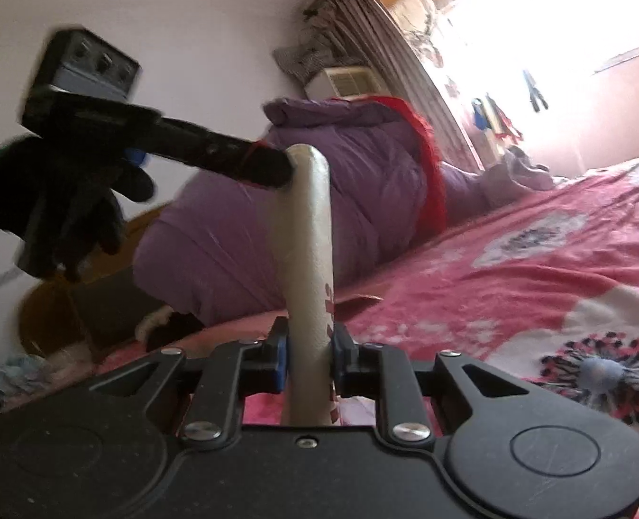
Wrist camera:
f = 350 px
Pixel [561, 295] vs pixel [470, 74]: is the first one nearer the camera? Reply YES or NO.

YES

Pixel [343, 82] vs pixel [460, 91]: is the first one nearer the camera? Reply YES or NO.

YES

Pixel [406, 285] vs pixel [208, 201]: is the first one nearer the camera? Reply YES or NO.

YES

please estimate depth for pixel [110, 386]
[centimetres]

7.0 cm

Using depth, how far is pixel [208, 201] from pixel [343, 82] (centimetres)?

198.4 cm

Calculate the distance from pixel [460, 91] to pixel [406, 285]. [centimetres]

288.7 cm

